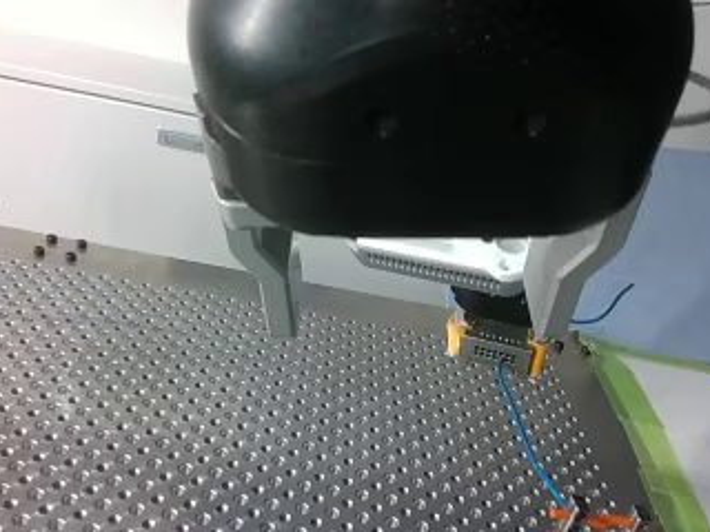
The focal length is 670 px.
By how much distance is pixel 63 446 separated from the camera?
17.55 inches

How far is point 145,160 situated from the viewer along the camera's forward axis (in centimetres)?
113.8

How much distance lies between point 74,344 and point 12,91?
712 mm

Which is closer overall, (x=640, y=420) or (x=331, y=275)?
(x=640, y=420)

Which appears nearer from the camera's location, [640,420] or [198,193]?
[640,420]

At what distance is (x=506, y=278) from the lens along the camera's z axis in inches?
11.41

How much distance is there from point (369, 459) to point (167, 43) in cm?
100.9

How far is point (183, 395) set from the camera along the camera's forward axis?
514 millimetres

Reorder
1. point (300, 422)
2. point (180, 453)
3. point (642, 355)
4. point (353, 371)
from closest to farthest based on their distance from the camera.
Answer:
point (180, 453), point (300, 422), point (353, 371), point (642, 355)

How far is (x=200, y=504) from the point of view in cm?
42.3

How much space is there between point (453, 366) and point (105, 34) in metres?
0.964

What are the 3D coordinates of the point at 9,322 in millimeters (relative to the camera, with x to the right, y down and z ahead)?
(-280, 46, 554)

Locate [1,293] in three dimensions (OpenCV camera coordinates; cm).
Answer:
(-30.4, 2.4, 58.8)

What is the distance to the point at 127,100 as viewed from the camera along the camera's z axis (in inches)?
43.12

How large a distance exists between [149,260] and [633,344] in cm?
54.1

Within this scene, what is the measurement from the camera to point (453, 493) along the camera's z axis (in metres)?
0.476

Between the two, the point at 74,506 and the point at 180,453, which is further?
the point at 180,453

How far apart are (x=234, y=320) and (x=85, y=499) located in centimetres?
23.9

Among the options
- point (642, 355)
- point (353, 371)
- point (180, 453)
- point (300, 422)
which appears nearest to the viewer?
point (180, 453)

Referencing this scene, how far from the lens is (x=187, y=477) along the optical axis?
0.442 metres

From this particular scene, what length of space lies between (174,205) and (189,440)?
762mm

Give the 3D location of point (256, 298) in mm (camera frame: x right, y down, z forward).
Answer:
(-98, 32, 669)

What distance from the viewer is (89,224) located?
47.08 inches
